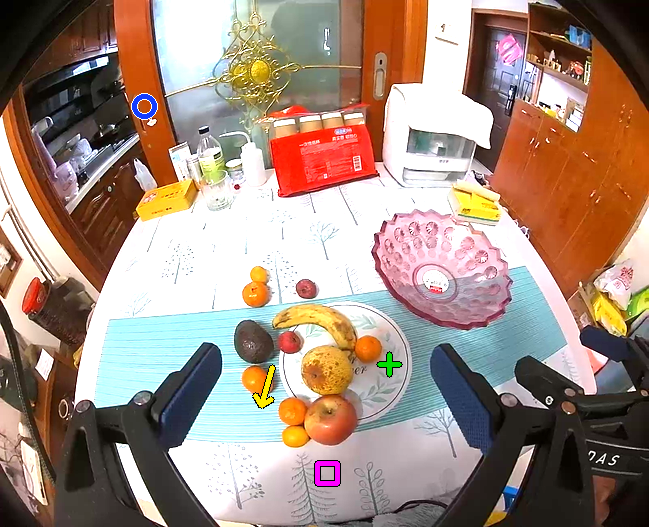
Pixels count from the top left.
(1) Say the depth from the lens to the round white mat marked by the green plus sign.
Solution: Approximately 357 mm.
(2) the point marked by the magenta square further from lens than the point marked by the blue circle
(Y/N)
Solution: N.
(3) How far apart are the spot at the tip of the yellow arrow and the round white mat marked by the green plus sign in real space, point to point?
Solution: Approximately 200 mm.
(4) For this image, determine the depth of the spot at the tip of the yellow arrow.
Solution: Approximately 319 mm.
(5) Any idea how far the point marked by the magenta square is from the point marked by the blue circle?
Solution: Approximately 985 mm.
